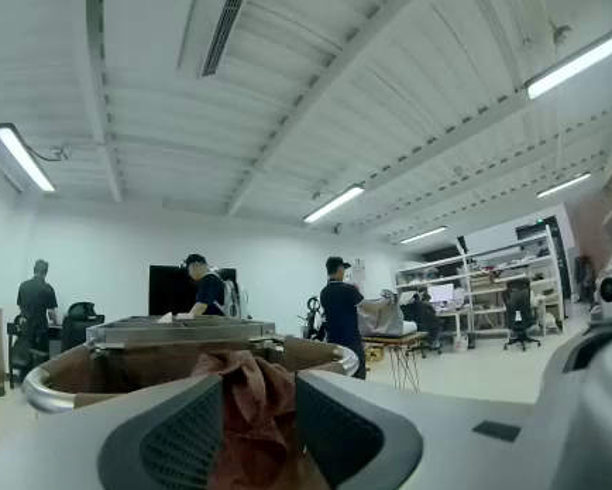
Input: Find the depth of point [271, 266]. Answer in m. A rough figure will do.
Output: 3.91 metres or so.
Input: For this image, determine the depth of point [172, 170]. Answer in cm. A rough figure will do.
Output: I'd say 248 centimetres.
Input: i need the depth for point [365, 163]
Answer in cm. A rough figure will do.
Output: Roughly 309 centimetres.
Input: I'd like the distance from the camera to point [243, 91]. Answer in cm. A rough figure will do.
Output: Somewhere near 169 centimetres.
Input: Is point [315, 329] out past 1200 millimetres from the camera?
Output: Yes.
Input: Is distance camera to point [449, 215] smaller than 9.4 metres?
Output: Yes.
